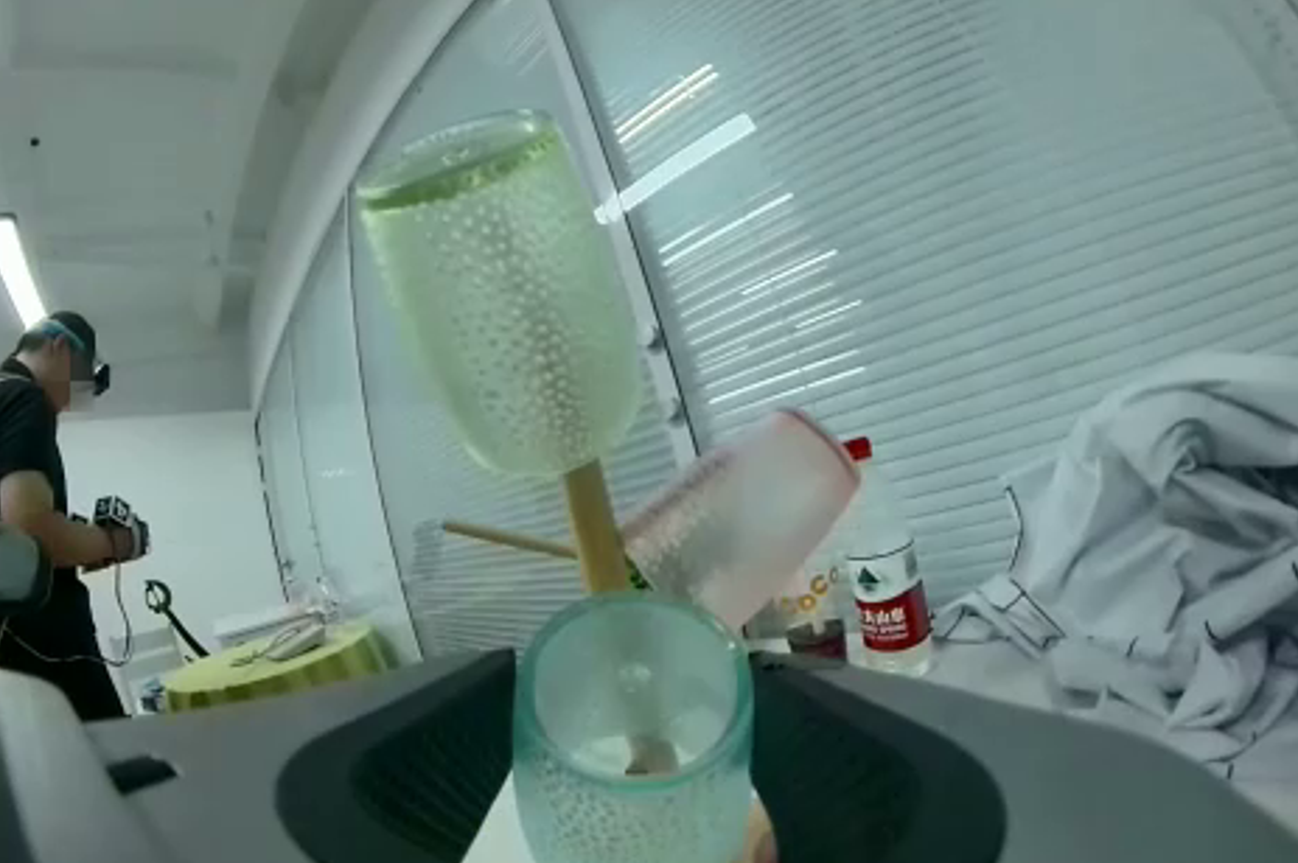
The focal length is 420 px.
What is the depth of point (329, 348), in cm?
147.0
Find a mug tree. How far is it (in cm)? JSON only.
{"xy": [592, 525], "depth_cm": 18.6}
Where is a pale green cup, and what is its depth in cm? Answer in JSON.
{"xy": [503, 287], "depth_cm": 9.6}
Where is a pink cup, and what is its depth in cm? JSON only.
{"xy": [741, 519], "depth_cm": 17.6}
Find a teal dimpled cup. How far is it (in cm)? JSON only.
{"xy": [634, 763], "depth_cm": 8.0}
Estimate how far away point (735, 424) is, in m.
0.544
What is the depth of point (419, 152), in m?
0.093
